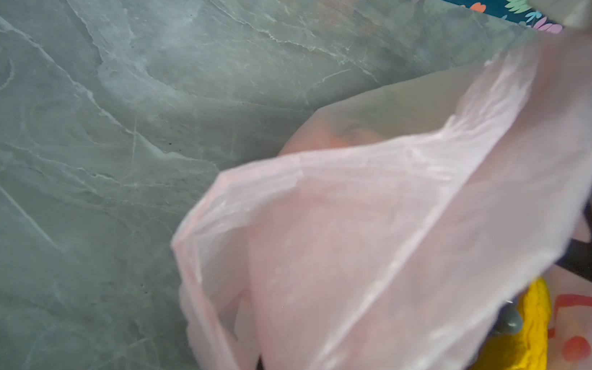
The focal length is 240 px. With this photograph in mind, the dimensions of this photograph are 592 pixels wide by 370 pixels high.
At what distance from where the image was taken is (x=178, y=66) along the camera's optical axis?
19.9 cm

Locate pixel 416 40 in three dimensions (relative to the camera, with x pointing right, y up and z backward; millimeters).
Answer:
(156, 176, -322)

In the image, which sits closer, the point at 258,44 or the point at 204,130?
the point at 204,130

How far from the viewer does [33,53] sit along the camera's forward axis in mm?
167

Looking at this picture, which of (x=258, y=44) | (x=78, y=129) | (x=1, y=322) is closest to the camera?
(x=1, y=322)

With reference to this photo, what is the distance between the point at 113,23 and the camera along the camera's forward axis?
0.195m

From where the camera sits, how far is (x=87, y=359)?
0.122m

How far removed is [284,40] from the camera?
0.812ft

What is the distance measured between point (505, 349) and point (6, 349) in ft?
0.957

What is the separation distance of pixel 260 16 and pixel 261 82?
8.2 centimetres

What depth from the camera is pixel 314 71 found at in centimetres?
24.5

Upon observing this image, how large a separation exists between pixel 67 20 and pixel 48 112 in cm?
8.0

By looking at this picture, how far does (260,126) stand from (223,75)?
5.4 centimetres

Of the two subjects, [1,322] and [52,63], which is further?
[52,63]

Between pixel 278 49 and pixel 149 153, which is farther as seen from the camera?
pixel 278 49

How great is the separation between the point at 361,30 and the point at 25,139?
32.4 centimetres

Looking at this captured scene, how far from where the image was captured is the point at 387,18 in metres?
0.320

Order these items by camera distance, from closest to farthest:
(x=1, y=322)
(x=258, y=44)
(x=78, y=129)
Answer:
1. (x=1, y=322)
2. (x=78, y=129)
3. (x=258, y=44)

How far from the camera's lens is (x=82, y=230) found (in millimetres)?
140

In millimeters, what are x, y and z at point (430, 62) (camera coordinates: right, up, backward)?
(170, 145, -314)

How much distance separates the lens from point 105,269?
137 mm

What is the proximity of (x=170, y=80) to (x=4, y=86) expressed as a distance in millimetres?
101

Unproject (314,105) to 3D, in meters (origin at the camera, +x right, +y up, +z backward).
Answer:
(0.016, 0.070, -0.230)
